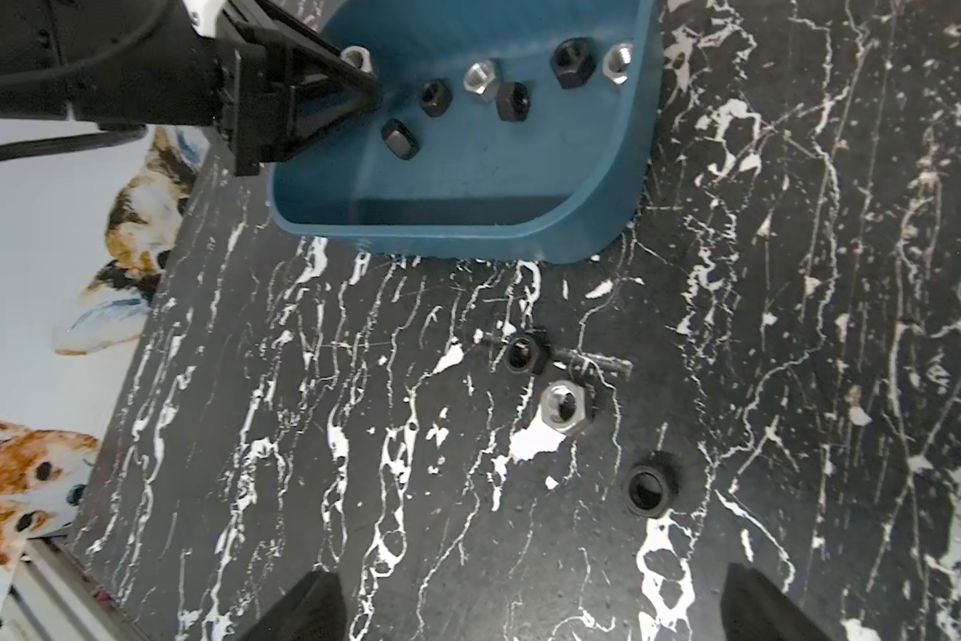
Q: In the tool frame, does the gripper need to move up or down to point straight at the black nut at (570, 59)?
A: up
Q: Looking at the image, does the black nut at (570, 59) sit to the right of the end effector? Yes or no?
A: yes
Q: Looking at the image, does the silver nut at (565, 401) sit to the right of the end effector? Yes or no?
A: yes
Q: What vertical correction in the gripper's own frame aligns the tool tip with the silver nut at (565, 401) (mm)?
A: down by 58 mm
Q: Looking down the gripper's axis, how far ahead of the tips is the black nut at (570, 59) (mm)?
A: about 262 mm
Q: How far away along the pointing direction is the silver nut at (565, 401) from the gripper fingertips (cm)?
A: about 14.2 cm
